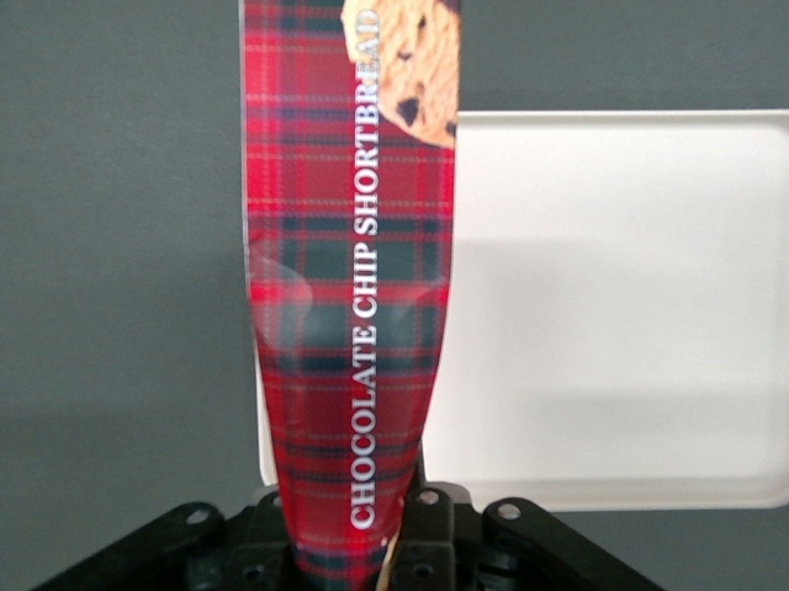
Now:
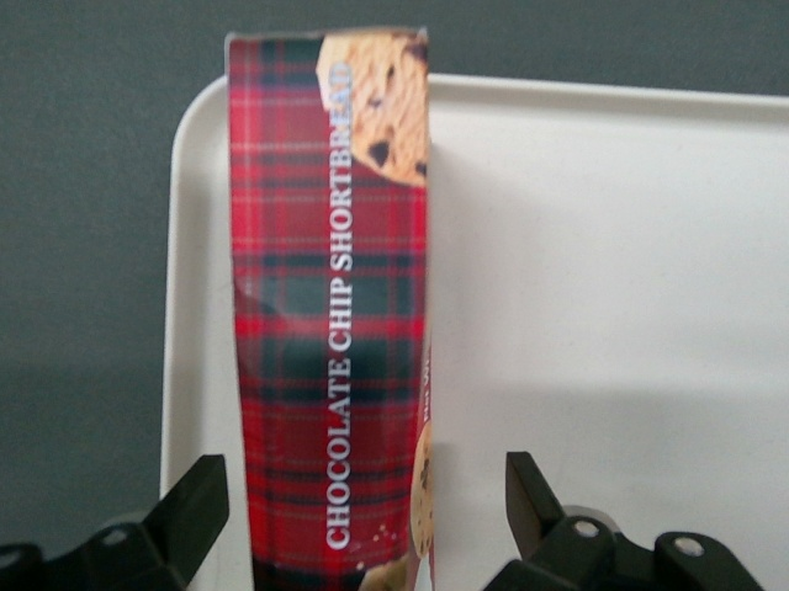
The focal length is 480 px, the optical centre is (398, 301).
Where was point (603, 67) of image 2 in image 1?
[472, 100]
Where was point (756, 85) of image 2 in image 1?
[554, 105]
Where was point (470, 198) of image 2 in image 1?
hidden
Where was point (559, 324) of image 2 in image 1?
[459, 241]
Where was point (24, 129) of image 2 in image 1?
[162, 156]
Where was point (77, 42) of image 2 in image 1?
[187, 107]
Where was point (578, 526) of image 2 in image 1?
on the gripper
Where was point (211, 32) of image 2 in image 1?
hidden
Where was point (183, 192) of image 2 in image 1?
hidden
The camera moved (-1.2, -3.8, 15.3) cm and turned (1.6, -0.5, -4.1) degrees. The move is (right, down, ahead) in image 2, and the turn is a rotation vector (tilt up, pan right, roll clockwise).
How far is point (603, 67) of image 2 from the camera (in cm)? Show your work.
In image 1: (472, 100)
Lens distortion: small
Corrected for the turn = (472, 100) rotated by (-1.6, 0.5, 4.1) degrees = (489, 121)
Shift in x = 489 - 603 = -114 px
Pixels from centre = 489 - 398 = 91 px
Depth = (focal length × move right - pixels from centre × move ahead) / shift = (480 × (-1.2) - 91 × 15.3) / (-114) = (-576 - 1392.3) / (-114) = -1968.3 / (-114) = 17.3 cm
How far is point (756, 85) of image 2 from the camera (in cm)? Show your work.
In image 1: (554, 105)
Lens distortion: small
Corrected for the turn = (554, 105) rotated by (-1.6, 0.5, 4.1) degrees = (570, 132)
Shift in x = 570 - 756 = -186 px
Pixels from centre = 570 - 398 = 172 px
Depth = (focal length × move right - pixels from centre × move ahead) / shift = (480 × (-1.2) - 172 × 15.3) / (-186) = (-576 - 2631.6) / (-186) = -3207.6 / (-186) = 17.2 cm
